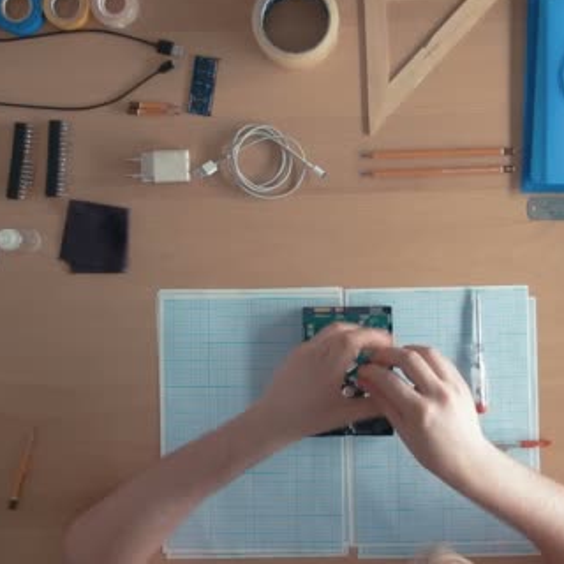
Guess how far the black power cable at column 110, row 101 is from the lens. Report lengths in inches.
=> 43.7 inches
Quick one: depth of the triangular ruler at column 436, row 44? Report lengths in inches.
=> 42.7 inches
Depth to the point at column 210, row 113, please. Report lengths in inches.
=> 43.4 inches
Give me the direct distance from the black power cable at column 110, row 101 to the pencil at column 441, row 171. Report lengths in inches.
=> 15.1 inches
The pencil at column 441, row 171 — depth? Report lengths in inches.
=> 43.0 inches
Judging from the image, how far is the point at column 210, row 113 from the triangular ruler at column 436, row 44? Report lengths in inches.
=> 10.4 inches
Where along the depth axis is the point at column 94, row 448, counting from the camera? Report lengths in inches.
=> 43.5 inches
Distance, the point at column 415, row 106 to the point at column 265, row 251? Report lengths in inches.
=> 9.2 inches
